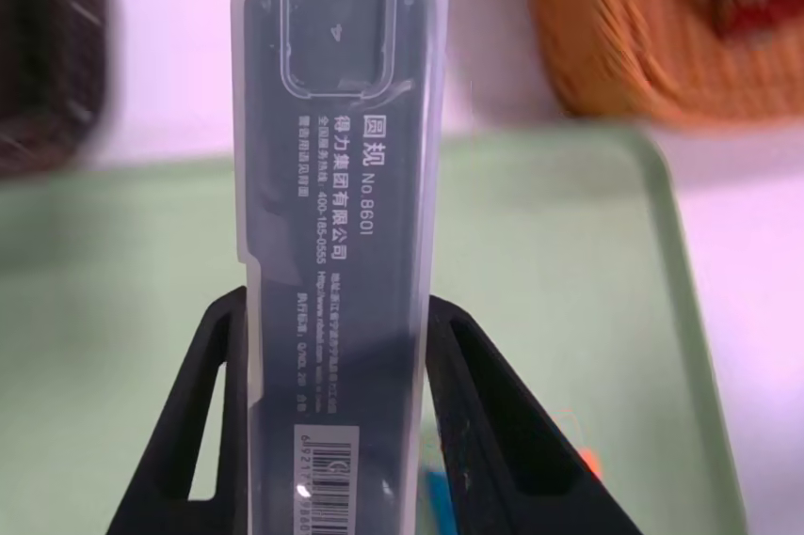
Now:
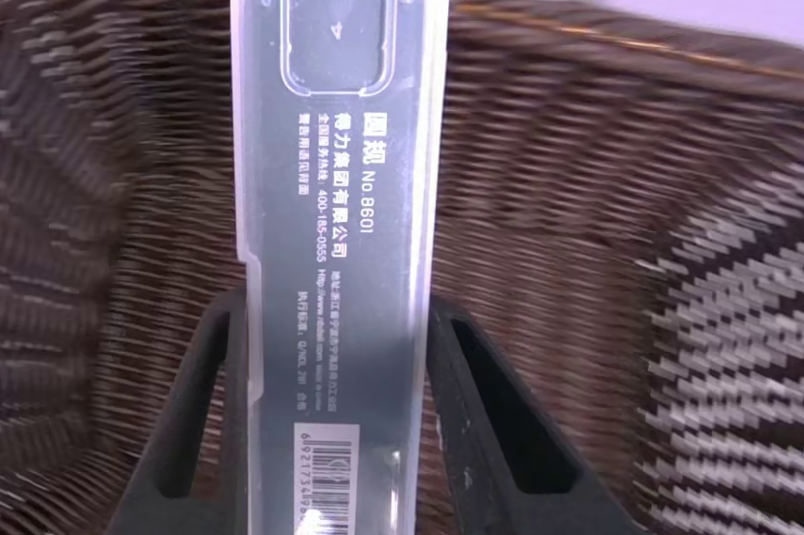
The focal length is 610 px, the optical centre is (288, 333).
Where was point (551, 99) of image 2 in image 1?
out of view
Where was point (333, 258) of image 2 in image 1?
moved
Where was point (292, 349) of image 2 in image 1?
moved
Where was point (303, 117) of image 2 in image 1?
moved
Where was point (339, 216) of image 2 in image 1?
moved
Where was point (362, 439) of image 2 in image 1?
moved
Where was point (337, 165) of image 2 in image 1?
moved
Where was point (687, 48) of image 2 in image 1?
out of view
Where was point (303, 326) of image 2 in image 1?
moved
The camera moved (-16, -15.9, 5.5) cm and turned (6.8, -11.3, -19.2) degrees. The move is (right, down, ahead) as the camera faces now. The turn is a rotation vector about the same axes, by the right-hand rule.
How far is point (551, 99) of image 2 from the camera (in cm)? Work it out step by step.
Match in image 1: out of view, so can't triangulate
Depth by eye ≈ 20.2 cm
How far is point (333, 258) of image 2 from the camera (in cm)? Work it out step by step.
Match in image 1: it moved, so can't triangulate
Depth by eye ≈ 14.2 cm
